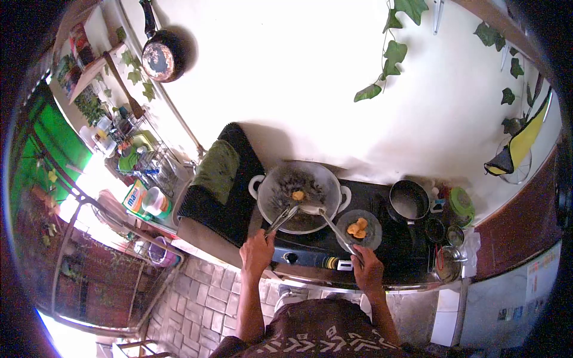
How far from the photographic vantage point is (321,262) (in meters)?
0.662

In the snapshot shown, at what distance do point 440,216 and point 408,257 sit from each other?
0.237 meters

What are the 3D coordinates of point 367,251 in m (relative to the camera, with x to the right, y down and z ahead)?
(0.229, 0.196, 0.476)

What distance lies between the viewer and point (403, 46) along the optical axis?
21.9 centimetres

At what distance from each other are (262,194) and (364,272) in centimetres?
48.2

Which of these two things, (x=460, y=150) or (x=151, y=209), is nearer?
(x=460, y=150)

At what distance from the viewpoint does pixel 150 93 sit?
0.543m

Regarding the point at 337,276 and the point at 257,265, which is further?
the point at 337,276

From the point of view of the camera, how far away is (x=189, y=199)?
19.02 inches

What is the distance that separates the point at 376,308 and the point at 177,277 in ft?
6.066

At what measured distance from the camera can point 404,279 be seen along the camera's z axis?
0.706 metres

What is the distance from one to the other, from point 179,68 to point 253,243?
0.571m

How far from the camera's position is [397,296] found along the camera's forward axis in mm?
1122

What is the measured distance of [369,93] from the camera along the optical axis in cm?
37.1

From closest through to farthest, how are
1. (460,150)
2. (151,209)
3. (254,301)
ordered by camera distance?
(254,301) → (460,150) → (151,209)

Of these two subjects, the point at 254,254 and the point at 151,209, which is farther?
the point at 151,209

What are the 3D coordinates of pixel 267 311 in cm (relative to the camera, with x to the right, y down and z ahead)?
(-17.1, 101.2, 119.7)

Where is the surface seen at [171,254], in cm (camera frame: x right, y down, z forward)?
(-112.1, 67.1, 140.2)

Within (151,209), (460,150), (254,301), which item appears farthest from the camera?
(151,209)

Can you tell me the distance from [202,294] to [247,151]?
1.483m

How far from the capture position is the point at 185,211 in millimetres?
467

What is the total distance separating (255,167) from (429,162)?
755 millimetres

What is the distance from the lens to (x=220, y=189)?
1.878 feet
